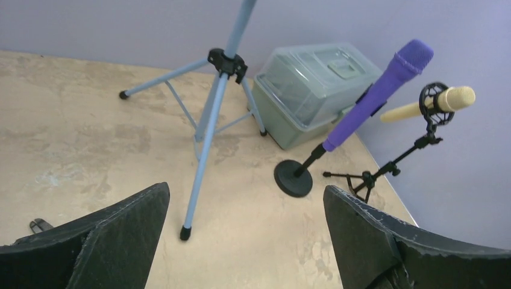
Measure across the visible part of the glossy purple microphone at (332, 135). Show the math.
Physical span ≈ 41.7 cm
Edges: (282, 190), (421, 41)
Apparent span = √((421 − 282)² + (190 − 41)²) = 204 px
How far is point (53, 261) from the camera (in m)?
0.063
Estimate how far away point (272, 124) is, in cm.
72.3
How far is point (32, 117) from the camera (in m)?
0.506
